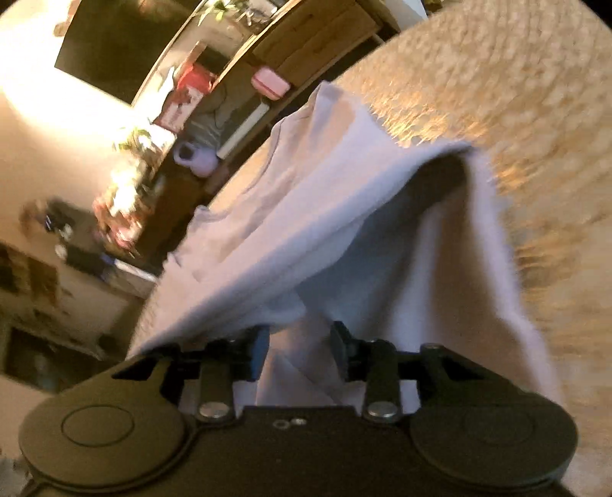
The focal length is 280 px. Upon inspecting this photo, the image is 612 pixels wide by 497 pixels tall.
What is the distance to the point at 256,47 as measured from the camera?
0.954 meters

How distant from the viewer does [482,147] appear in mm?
134

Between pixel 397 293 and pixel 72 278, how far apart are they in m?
3.086

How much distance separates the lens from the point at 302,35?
0.930 m

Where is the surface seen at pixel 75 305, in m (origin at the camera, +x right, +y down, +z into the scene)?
(-2.579, 0.551, 2.520)

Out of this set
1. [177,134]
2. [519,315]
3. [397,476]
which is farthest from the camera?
[177,134]

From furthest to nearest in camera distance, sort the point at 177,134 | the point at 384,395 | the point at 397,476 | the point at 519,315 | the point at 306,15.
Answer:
the point at 177,134 → the point at 306,15 → the point at 519,315 → the point at 384,395 → the point at 397,476

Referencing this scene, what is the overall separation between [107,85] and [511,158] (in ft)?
6.326

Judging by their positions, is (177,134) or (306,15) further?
(177,134)

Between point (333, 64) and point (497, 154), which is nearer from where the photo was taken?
point (497, 154)

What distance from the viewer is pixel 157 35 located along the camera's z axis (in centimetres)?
106.0

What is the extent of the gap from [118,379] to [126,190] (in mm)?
1948

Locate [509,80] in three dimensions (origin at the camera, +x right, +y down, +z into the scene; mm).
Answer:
(142, -119, 123)

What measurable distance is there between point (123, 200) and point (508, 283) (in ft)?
6.662

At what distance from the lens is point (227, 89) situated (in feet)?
4.157

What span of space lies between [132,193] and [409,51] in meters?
1.829

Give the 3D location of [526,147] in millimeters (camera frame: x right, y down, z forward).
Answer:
(126, -61, 110)

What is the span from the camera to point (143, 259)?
2034 mm

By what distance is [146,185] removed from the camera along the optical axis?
1.505 metres

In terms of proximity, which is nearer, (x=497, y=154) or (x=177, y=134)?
(x=497, y=154)

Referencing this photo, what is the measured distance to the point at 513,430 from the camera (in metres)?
0.040

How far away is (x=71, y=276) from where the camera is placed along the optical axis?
2.163m

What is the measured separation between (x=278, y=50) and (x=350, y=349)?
1.275 meters
